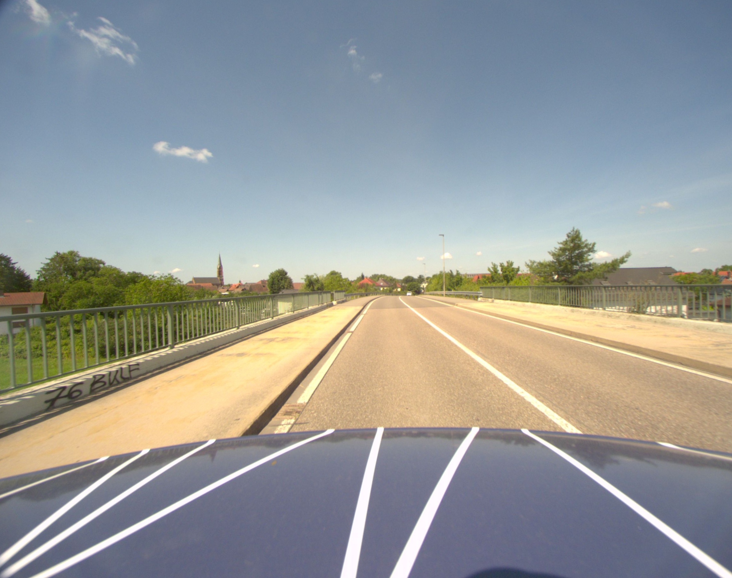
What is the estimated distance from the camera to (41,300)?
61.9 m

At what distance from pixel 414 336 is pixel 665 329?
6739mm

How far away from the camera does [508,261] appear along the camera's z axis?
30911 millimetres

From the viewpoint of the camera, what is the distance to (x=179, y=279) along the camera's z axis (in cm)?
4661

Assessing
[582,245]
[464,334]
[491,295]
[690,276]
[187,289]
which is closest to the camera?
[464,334]

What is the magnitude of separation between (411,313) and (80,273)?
102872 millimetres

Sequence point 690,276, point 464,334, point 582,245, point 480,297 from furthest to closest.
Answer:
point 690,276
point 480,297
point 582,245
point 464,334

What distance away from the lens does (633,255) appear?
15916mm

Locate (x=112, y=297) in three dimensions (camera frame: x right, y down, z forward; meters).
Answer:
(-67.19, 2.30, 78.67)

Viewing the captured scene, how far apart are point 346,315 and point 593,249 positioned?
1481 cm

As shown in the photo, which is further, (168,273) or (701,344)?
(168,273)

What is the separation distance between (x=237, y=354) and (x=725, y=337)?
11.0m

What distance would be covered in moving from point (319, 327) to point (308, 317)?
3.53 m

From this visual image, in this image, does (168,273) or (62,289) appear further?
(62,289)

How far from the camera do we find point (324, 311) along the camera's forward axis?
1738cm

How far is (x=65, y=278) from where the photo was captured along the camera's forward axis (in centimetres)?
7650

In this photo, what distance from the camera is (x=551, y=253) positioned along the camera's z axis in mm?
16527

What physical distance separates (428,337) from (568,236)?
12609 mm

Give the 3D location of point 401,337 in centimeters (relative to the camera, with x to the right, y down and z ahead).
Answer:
(114, 154, 888)

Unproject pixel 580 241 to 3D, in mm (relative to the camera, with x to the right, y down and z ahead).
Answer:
(12496, -2768, 15683)

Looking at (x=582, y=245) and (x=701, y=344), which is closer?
(x=701, y=344)

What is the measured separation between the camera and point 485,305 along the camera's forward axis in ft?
58.6

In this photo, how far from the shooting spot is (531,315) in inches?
459
